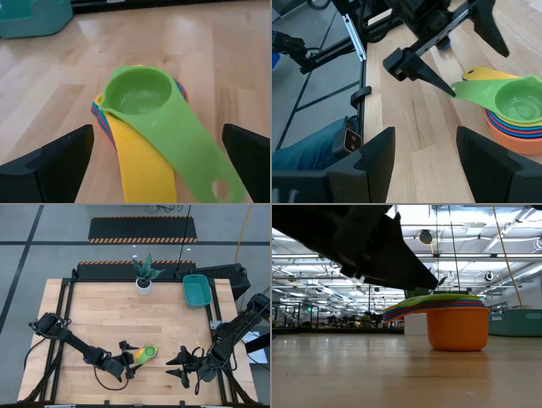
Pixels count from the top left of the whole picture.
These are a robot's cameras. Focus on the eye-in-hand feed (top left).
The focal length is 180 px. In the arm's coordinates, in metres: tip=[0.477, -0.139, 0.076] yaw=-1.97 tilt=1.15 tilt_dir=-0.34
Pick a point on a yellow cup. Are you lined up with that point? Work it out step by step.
Yellow cup: pixel (140, 163)
Where the gripper would land if it went straight down: (159, 146)
Offset right in the picture ~ -0.013 m
Offset up in the picture ~ -0.009 m
Picture right, in the arm's axes = (cos(yaw), sin(yaw)) = (cos(-1.97), sin(-1.97)) = (-0.389, -0.921)
Picture up, in the arm's axes = (-sin(yaw), cos(yaw)) = (0.921, -0.389)
Move = offset right * picture right + offset up * picture up = -0.013 * (-0.389, -0.921) + (-0.009) * (0.921, -0.389) = (-0.003, 0.015) m
New position = tip + move = (0.477, -0.139) + (-0.003, 0.015) = (0.474, -0.124) m
Distance to move = sqrt((-0.003)**2 + 0.015**2) = 0.015 m
Lined up (within 0.02 m)? 0.015 < 0.02, so yes
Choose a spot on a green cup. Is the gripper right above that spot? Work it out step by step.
Green cup: pixel (139, 101)
Where the gripper would land if it went straight down: (159, 146)
Offset right in the picture ~ -0.016 m
Offset up in the picture ~ 0.061 m
Picture right, in the arm's axes = (cos(yaw), sin(yaw)) = (cos(-1.97), sin(-1.97)) = (-0.389, -0.921)
Picture up, in the arm's axes = (-sin(yaw), cos(yaw)) = (0.921, -0.389)
Move = offset right * picture right + offset up * picture up = -0.016 * (-0.389, -0.921) + 0.061 * (0.921, -0.389) = (0.062, -0.009) m
New position = tip + move = (0.477, -0.139) + (0.062, -0.009) = (0.539, -0.148) m
Distance to move = sqrt(0.062**2 + (-0.009)**2) = 0.063 m
Lined up (within 0.02 m)? 0.063 >= 0.02, so no
